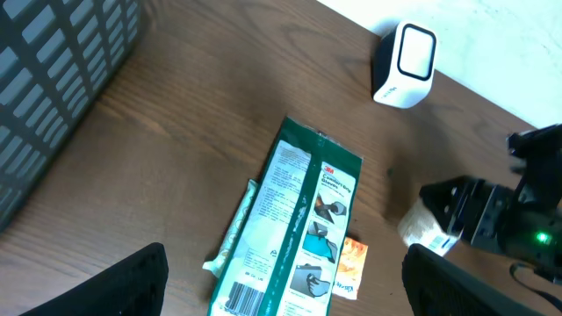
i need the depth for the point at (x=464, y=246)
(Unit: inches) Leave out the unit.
19.6
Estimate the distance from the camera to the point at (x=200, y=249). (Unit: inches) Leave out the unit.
13.7
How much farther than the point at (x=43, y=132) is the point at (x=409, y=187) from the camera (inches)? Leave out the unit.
9.7
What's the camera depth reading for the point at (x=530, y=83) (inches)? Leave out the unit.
22.4
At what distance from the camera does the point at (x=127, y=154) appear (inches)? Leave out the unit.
13.7
